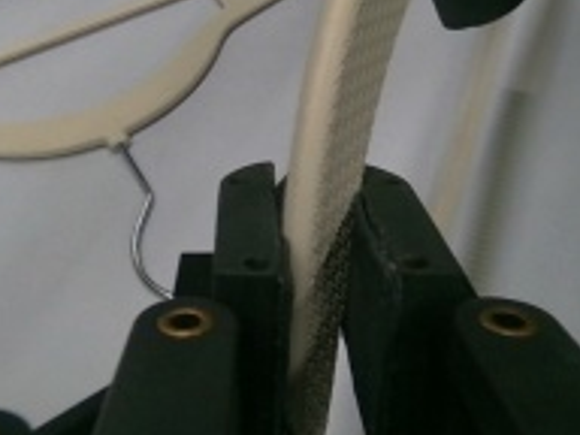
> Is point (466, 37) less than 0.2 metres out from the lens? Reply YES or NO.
NO.
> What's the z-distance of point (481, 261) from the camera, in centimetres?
Roughly 22.5 centimetres.
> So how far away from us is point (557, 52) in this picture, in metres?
Roughly 0.278 metres.
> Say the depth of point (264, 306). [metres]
Roughly 0.079 metres.
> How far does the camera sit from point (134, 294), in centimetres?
Roughly 21.6 centimetres.
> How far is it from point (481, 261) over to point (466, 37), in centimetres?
Roughly 10.8 centimetres.
